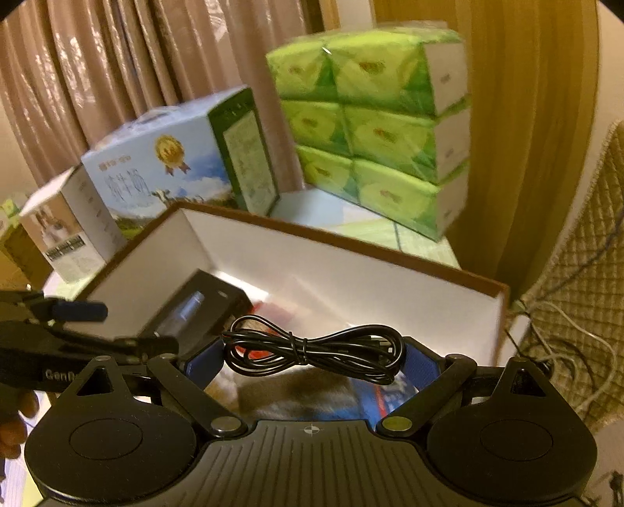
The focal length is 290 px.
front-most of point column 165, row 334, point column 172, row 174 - Point column 165, row 334
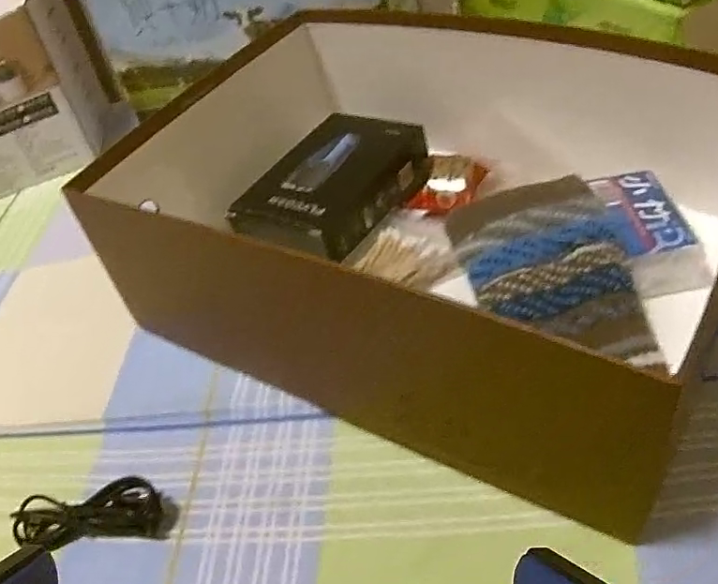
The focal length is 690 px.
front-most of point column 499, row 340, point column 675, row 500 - Point column 499, row 340
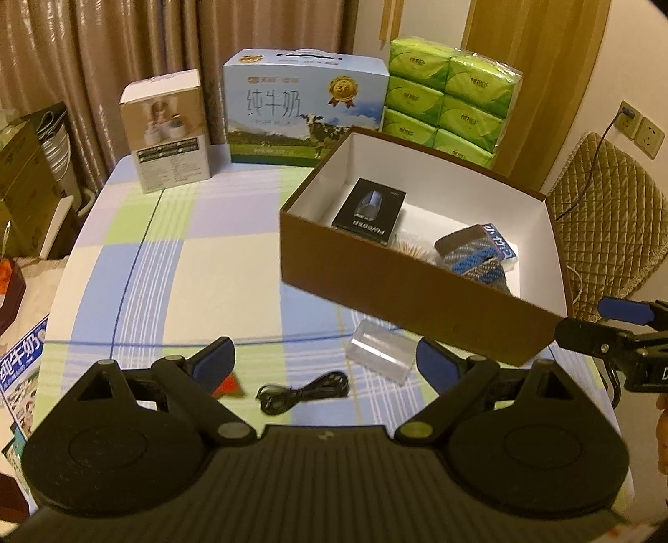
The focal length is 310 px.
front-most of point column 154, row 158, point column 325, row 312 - Point column 325, row 312
